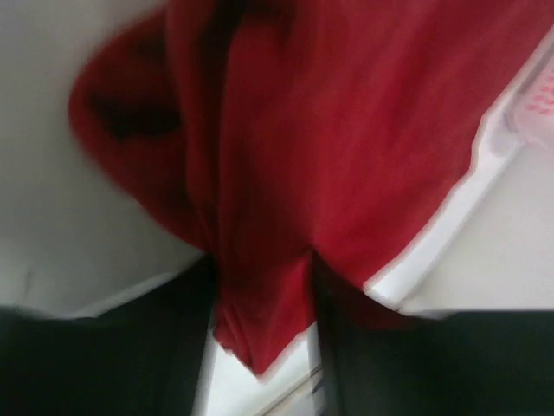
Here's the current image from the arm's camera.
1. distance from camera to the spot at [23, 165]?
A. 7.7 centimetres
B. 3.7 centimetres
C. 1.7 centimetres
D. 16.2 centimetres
A
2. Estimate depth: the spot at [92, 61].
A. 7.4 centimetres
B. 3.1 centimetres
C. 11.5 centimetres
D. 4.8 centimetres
A
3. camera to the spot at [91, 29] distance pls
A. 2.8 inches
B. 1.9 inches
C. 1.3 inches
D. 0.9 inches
A
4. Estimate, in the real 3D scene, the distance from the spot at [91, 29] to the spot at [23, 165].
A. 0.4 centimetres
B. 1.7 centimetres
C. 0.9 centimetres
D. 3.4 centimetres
D
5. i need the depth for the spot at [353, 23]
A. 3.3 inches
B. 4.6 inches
B
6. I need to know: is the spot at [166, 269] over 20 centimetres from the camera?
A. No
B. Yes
A
